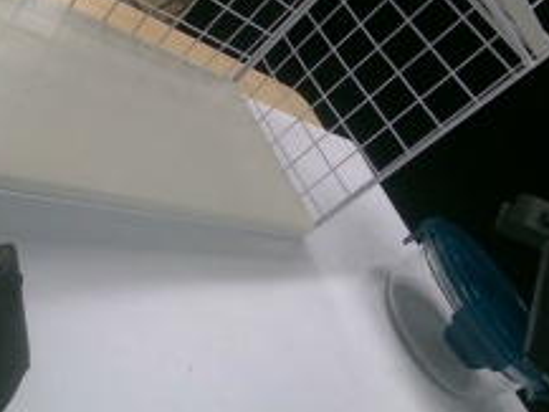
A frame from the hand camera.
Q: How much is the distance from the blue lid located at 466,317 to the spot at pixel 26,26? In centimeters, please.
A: approx 33.8 centimeters
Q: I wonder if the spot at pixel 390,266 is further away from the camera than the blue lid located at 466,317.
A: Yes
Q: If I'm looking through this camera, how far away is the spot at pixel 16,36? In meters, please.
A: Roughly 0.277 meters from the viewpoint.
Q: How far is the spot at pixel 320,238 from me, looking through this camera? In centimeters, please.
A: 44.3 centimeters.
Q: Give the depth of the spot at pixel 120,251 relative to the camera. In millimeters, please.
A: Around 257 millimeters.
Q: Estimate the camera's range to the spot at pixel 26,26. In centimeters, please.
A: 28.8 centimeters or so.
